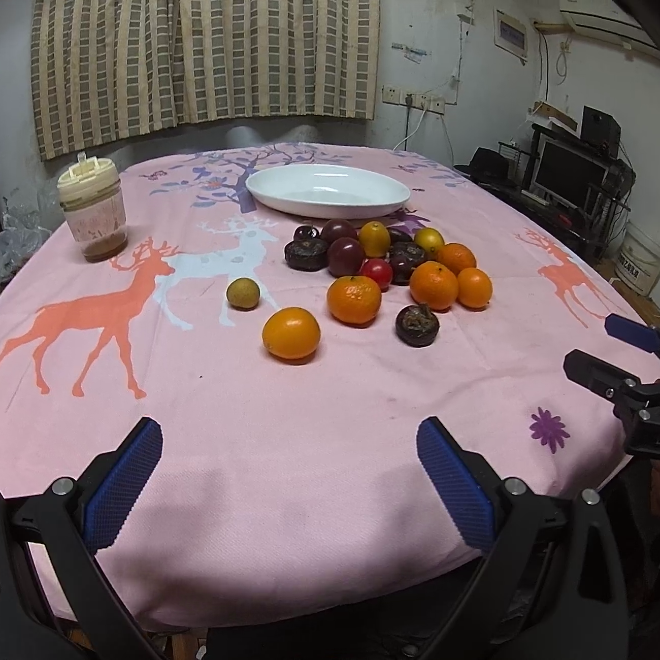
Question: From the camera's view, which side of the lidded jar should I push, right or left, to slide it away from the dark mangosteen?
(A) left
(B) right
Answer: (B) right

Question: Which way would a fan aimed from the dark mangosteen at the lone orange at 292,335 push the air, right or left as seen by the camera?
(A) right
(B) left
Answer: (B) left

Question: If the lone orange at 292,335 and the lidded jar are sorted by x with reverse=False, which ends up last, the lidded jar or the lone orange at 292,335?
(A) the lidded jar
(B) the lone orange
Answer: (B) the lone orange

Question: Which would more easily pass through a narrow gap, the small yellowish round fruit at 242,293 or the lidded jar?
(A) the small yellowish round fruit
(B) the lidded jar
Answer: (A) the small yellowish round fruit

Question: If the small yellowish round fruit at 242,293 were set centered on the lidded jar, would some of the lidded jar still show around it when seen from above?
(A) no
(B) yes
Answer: (B) yes

